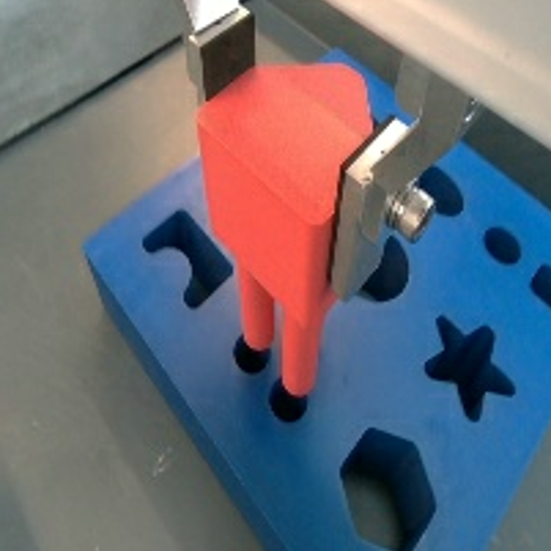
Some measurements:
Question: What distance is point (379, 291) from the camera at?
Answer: Around 29.4 cm.

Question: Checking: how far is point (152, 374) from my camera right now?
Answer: Depth: 25.0 cm.

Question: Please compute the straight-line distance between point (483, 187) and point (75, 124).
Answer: My estimate is 32.3 cm.

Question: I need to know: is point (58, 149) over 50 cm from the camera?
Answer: no

